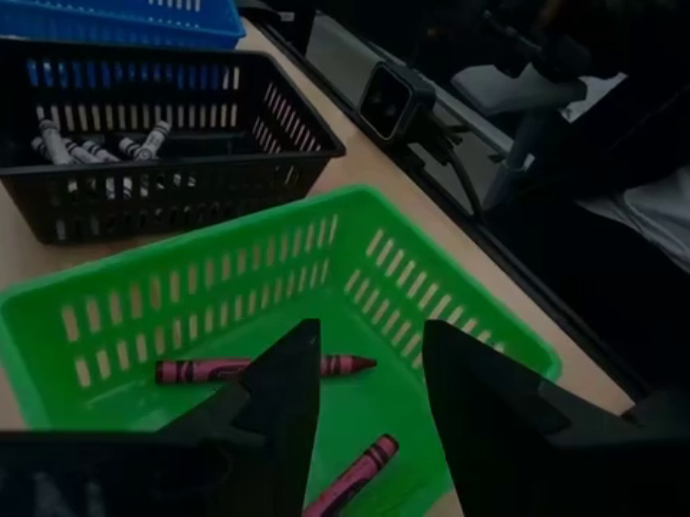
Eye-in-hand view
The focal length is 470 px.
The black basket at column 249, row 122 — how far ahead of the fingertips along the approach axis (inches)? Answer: 8.9 in
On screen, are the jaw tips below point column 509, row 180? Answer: yes
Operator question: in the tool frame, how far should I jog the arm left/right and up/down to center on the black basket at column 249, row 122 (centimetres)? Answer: left: 6.7 cm and up: 3.7 cm
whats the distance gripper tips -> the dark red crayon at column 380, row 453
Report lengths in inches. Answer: 3.4 in
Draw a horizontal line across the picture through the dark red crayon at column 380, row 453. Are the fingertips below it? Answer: no
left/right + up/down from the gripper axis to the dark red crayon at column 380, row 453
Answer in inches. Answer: right: 0.3 in and down: 2.9 in
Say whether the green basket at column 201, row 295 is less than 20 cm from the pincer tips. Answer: yes
